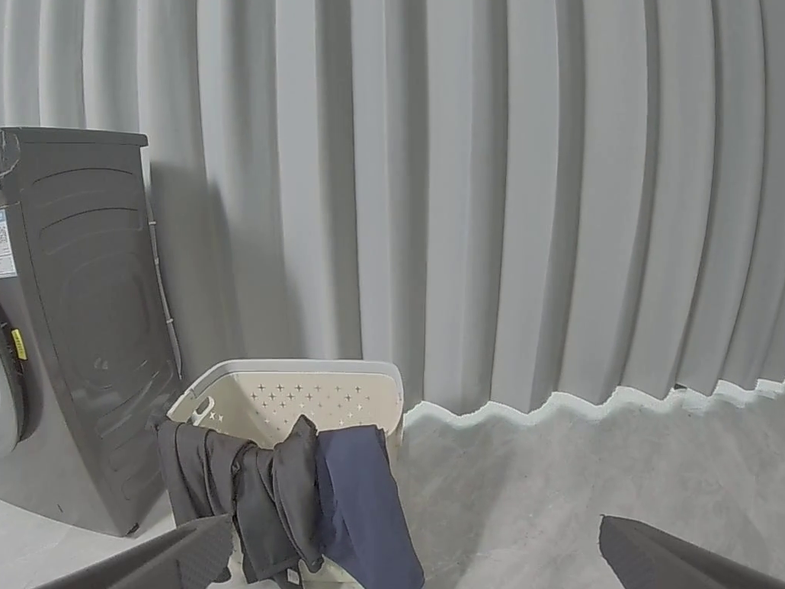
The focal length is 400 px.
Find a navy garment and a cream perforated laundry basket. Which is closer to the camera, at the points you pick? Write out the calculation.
Navy garment: at (363, 523), depth ≈ 50.1 cm
Cream perforated laundry basket: at (256, 401), depth ≈ 78.5 cm
Compare the depths: 50.1 < 78.5
Answer: navy garment
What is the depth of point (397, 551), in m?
0.518
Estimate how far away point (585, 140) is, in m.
0.956
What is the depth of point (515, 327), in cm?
109.2
